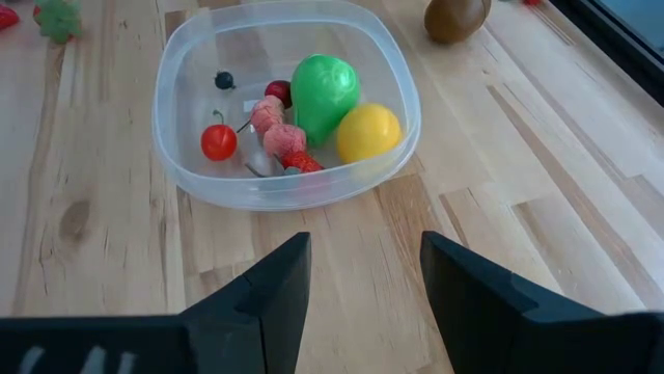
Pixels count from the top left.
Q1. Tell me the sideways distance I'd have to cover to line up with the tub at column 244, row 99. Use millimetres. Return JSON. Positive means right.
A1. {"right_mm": -89}

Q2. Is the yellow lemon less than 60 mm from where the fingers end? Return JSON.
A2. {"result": false}

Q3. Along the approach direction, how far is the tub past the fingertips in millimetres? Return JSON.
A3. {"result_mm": 187}

